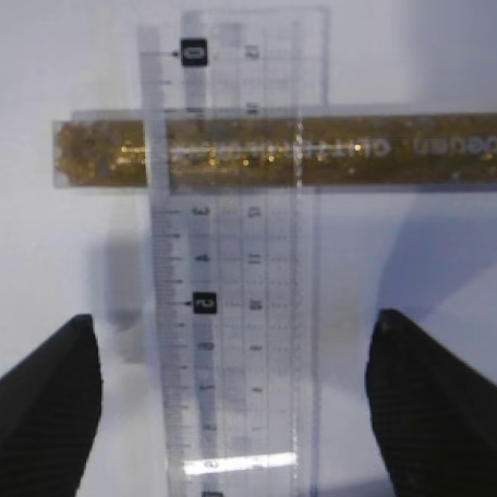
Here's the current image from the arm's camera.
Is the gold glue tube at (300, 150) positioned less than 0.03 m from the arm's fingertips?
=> no
